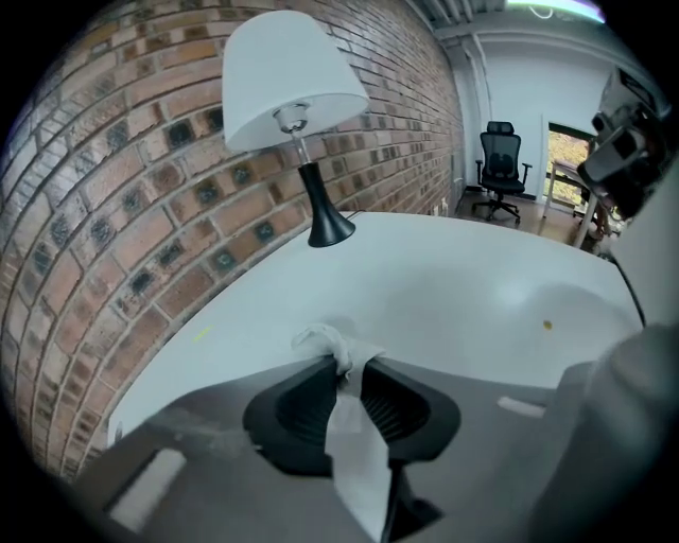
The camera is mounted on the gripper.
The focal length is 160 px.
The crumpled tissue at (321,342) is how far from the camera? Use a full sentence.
The camera sees the crumpled tissue at (321,342) at a depth of 4.5 inches.
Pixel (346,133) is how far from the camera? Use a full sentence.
The camera sees pixel (346,133) at a depth of 14.4 inches.
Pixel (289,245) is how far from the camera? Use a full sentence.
The camera sees pixel (289,245) at a depth of 13.1 inches.
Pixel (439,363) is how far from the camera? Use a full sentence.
The camera sees pixel (439,363) at a depth of 3.9 inches.
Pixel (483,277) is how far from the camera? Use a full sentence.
The camera sees pixel (483,277) at a depth of 5.4 inches.
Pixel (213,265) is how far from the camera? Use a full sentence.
The camera sees pixel (213,265) at a depth of 9.9 inches.
